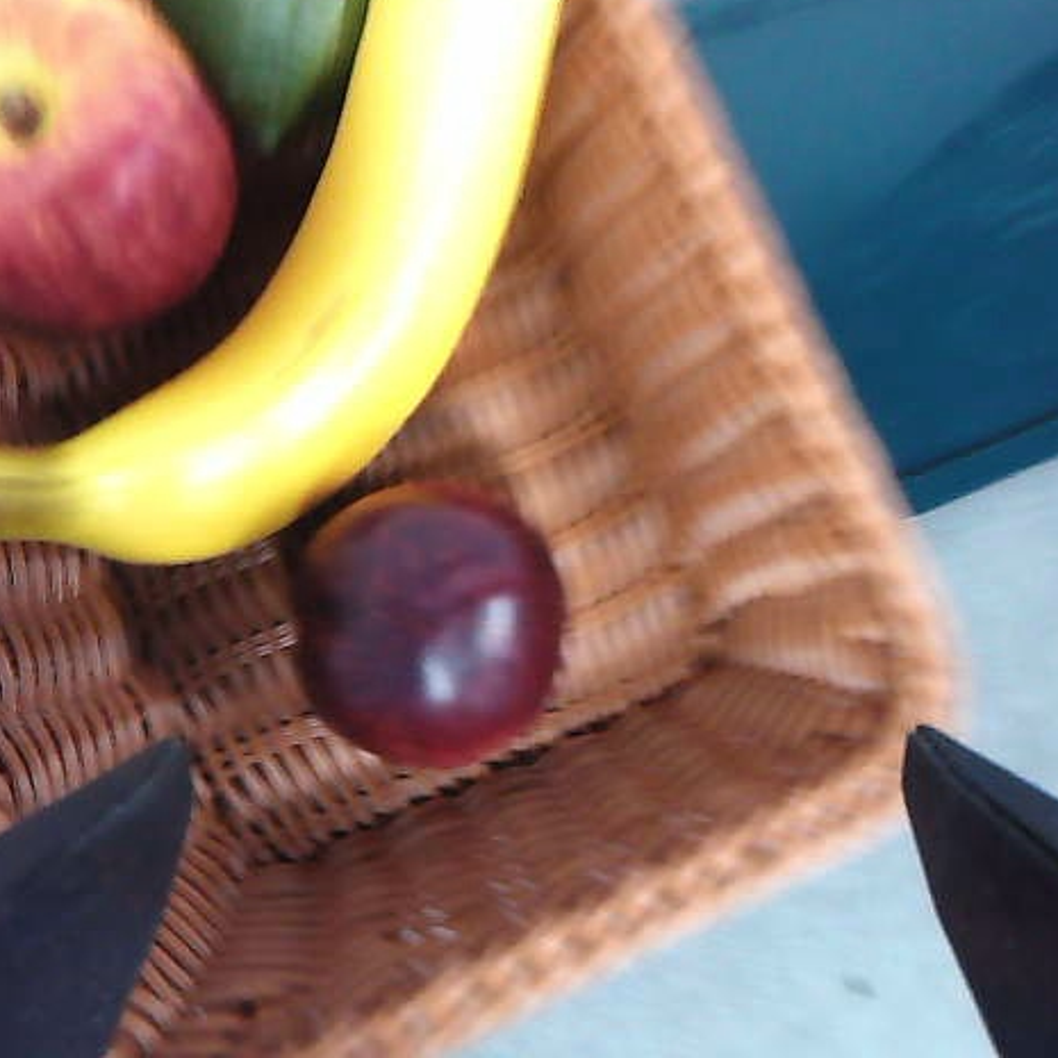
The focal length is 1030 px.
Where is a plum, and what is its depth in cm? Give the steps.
Location: (426, 622)
Endpoints: (411, 483), (447, 768)
Size in pixels = sqrt((447 - 411)^2 + (768 - 483)^2) = 287 px
Real size: about 5.8 cm
Distance = focal length * real size / size in pixels = 1030 * 5.8 / 287 = 20.8 cm
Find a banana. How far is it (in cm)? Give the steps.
Location: (319, 308)
Endpoints: (64, 542), (558, 19)
Size in pixels = sqrt((558 - 64)^2 + (542 - 19)^2) = 719 px
Real size: about 15.0 cm
Distance = focal length * real size / size in pixels = 1030 * 15.0 / 719 = 21.5 cm
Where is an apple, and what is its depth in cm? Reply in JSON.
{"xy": [42, 146], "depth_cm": 19.3}
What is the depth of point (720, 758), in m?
0.23
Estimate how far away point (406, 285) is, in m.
0.22
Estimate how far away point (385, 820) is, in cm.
25.3
